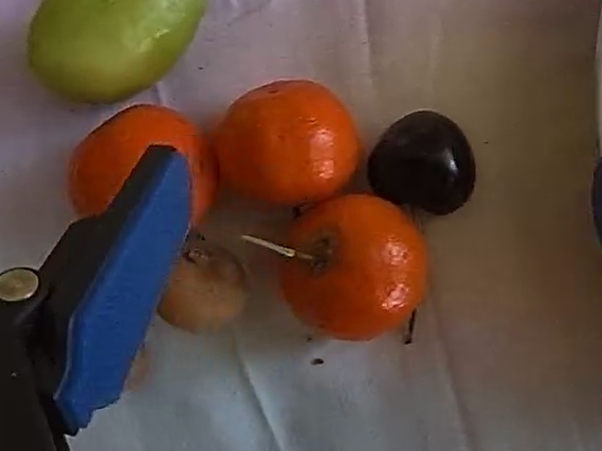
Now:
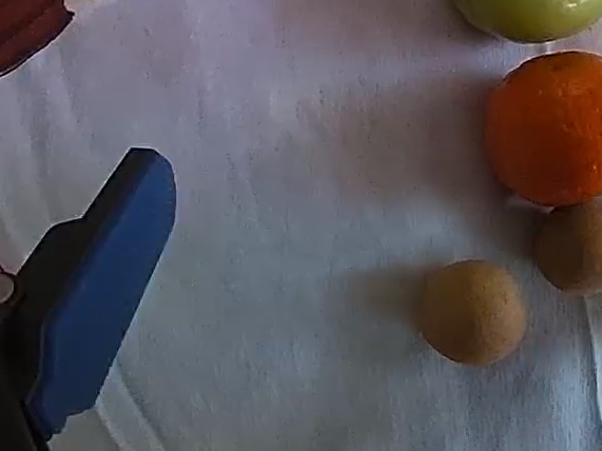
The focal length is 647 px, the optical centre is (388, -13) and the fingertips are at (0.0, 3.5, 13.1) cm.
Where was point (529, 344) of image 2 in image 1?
[177, 376]
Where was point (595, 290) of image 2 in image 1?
[203, 326]
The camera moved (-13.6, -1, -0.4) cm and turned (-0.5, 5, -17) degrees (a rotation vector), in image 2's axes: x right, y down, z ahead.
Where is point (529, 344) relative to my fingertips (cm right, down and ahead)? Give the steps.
Same point in image 1: (177, 376)
Lens distortion: too large to triangulate
Depth by eye ~ 14.7 cm
Right of the camera ~ 3.7 cm
Down from the camera ~ 9.3 cm
From the fingertips = (right, down, depth) - fingertips = (3.7, 9.3, 14.7) - (0.0, 3.5, 13.1) = (3.7, 5.8, 1.6) cm
Between the fingers? no
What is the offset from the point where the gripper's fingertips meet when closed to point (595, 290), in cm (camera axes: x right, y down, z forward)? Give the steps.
Same point in image 1: (203, 326)
Lens distortion: too large to triangulate
Depth by eye ~ 14.4 cm
Right of the camera ~ 5.2 cm
Down from the camera ~ 7.6 cm
From the fingertips = (right, down, depth) - fingertips = (5.2, 7.6, 14.4) - (0.0, 3.5, 13.1) = (5.2, 4.1, 1.3) cm
Between the fingers? no
